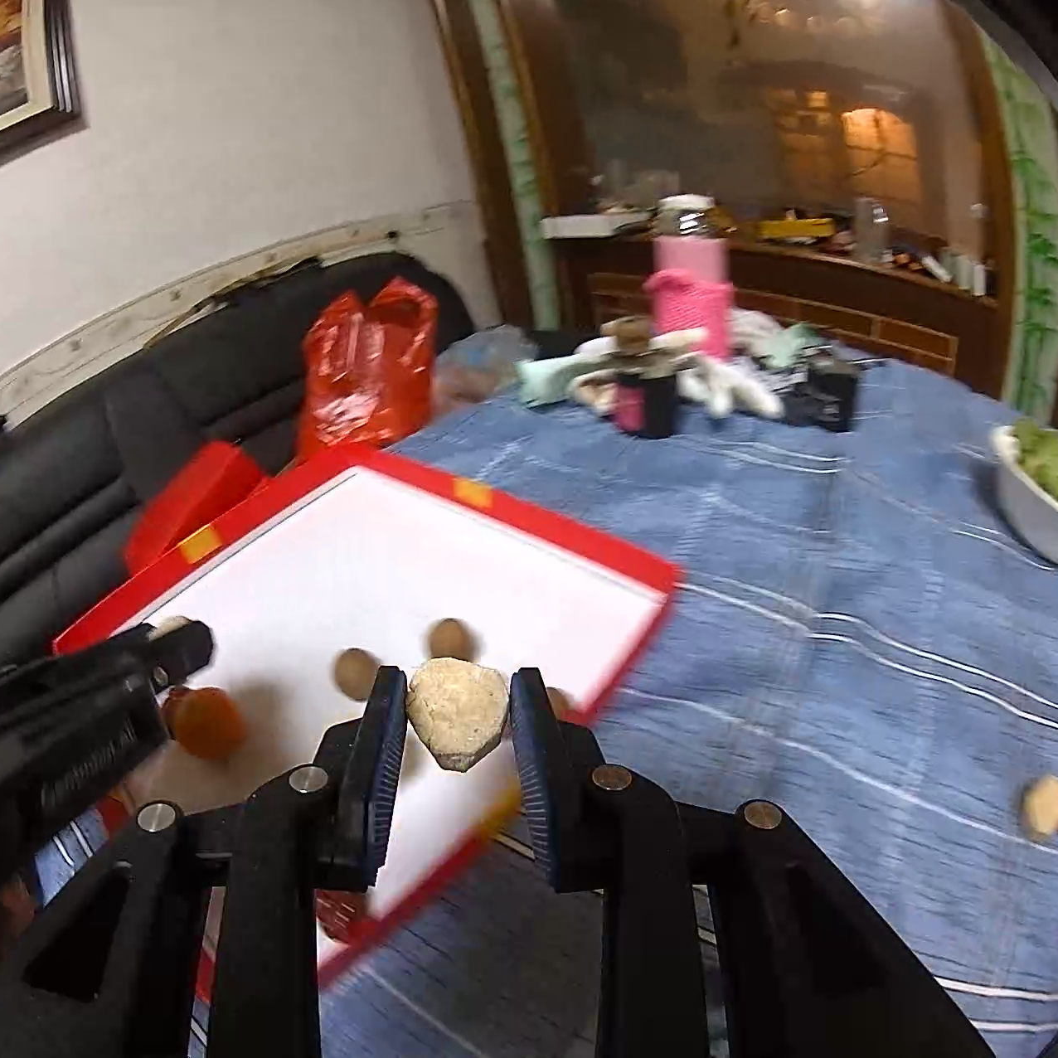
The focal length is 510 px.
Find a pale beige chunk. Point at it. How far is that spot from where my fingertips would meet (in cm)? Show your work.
Where the fingertips would meet: pixel (459, 691), depth ≈ 12.9 cm
Pale beige chunk: pixel (457, 700), depth ≈ 11.8 cm
Forward = object depth - fingertip depth = 11.8 - 12.9 = -1.1 cm
Right of the fingertips ≈ -0.1 cm
Down from the fingertips ≈ -0.1 cm
Distance = sqrt(forward^2 + right^2 + down^2) = sqrt((-1.1)^2 + (-0.1)^2 + (-0.1)^2) = 1.1 cm
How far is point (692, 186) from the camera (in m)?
1.019
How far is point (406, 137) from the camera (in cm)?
130.8
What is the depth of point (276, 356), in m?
1.118
